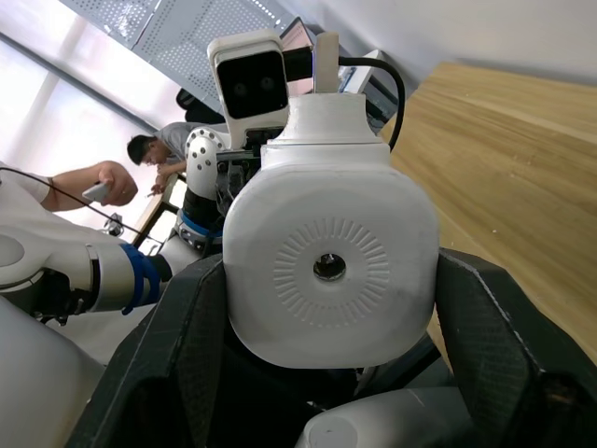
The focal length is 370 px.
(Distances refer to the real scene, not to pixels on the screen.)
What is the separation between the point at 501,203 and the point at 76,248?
439mm

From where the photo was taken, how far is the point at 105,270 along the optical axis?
32.7 centimetres

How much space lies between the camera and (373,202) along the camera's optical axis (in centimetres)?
8.9

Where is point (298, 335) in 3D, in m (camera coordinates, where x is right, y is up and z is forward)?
(0.000, -0.030, 0.099)

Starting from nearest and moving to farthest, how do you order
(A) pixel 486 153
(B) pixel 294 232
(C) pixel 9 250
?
1. (B) pixel 294 232
2. (C) pixel 9 250
3. (A) pixel 486 153

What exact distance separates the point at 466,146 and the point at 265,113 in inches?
14.49

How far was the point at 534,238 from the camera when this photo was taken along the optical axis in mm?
356

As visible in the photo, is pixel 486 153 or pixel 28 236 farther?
pixel 486 153

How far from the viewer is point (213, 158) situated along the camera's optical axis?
33.6cm

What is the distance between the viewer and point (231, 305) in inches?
3.82

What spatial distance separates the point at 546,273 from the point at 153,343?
1.204ft

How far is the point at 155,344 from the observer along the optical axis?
0.063m

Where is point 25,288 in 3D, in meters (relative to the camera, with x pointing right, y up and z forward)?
(-0.216, -0.050, 0.285)

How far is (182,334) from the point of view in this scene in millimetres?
65

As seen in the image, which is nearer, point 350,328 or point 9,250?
point 350,328

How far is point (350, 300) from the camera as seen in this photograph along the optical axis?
0.317 ft

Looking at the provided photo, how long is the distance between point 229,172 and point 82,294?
0.189 metres

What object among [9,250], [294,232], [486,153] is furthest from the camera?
[486,153]

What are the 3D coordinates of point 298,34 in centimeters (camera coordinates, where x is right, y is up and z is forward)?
(0.1, 62.7, 118.5)

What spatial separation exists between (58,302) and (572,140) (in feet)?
1.696

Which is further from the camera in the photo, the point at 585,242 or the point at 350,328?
the point at 585,242

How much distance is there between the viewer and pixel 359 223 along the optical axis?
91 millimetres
